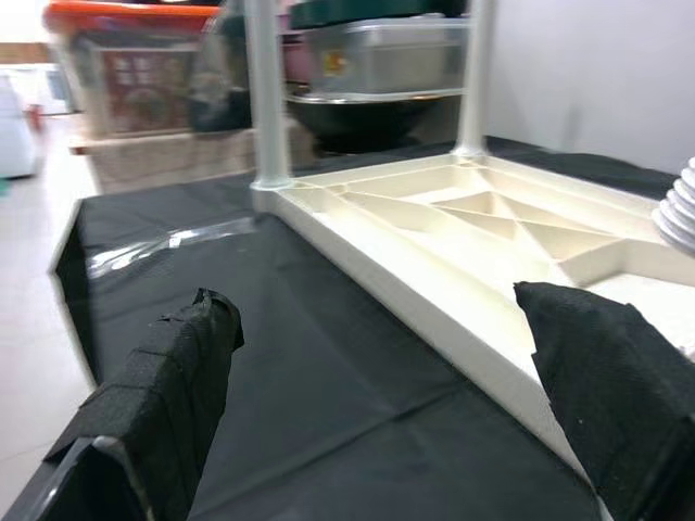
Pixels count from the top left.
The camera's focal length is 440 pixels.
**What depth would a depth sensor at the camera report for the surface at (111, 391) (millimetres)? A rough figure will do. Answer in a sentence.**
It's roughly 65 mm from the lens.

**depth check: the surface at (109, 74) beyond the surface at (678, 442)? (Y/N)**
Y

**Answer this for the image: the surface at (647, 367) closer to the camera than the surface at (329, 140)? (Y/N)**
Y

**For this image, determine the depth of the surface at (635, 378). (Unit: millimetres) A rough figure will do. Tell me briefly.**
67 mm or so.

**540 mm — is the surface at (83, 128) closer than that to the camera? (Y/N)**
N

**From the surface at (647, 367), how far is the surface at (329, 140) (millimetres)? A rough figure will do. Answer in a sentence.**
That's roughly 1003 mm.

